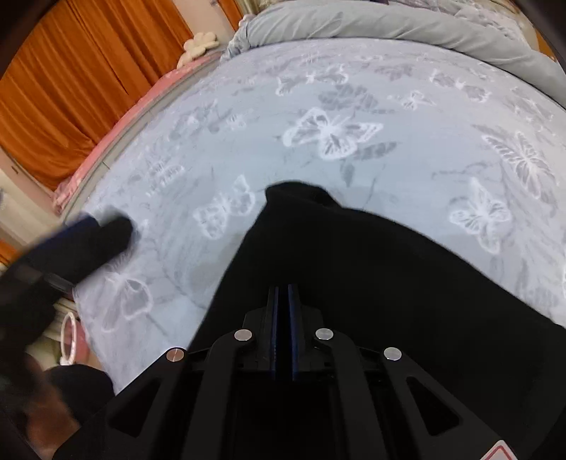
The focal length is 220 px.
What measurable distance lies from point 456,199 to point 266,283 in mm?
176

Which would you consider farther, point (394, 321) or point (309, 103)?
point (309, 103)

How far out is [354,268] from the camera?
127 mm

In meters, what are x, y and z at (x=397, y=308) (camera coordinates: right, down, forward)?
(0.064, 0.040, 0.109)

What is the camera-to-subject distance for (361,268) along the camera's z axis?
0.126 metres

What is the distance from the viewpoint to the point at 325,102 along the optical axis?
28.0 cm

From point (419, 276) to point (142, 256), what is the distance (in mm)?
292

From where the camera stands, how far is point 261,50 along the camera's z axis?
0.666 meters

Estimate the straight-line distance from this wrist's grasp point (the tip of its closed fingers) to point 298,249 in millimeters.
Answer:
33

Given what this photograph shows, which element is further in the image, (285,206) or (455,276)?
(285,206)

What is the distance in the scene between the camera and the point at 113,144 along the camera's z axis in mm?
1032

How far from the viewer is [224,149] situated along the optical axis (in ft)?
0.953

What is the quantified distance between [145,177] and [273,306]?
392 mm

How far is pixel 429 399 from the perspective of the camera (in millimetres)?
42

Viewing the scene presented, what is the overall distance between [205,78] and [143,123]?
848mm

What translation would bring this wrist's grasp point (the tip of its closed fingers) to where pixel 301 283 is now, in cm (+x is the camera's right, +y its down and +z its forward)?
(0.9, -0.9, 0.3)

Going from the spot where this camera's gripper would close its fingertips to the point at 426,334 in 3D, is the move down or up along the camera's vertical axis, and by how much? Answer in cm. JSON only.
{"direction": "down", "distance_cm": 1.9}

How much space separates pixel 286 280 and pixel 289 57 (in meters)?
0.662

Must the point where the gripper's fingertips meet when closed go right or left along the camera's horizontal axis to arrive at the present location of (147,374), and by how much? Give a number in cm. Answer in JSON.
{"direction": "left", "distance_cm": 4.5}

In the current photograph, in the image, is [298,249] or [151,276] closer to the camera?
[298,249]

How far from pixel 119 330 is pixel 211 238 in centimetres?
16.9

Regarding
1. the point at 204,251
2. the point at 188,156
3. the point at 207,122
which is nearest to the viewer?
the point at 204,251

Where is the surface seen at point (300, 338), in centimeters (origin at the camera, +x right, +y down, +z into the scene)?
(0.6, 3.6, 7.2)

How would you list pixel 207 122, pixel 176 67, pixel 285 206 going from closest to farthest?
pixel 285 206
pixel 207 122
pixel 176 67

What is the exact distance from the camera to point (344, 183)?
0.194 m

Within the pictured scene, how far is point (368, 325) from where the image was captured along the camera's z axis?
0.366 feet

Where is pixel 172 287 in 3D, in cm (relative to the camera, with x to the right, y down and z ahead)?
(-11.4, 5.0, 19.9)
